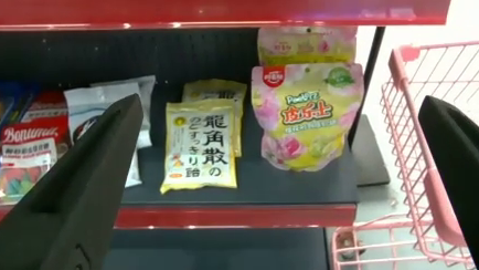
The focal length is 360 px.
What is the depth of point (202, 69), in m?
0.743
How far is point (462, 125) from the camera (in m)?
0.106
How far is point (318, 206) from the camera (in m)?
0.623
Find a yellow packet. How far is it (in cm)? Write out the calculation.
Location: (200, 157)
Endpoints: (165, 146), (231, 144)
Size in the image = sqrt((231 - 165)^2 + (146 - 144)^2) = 66 px
Real size: about 12.2 cm
Distance = focal length * real size / size in the image = 360 * 12.2 / 66 = 66.5 cm
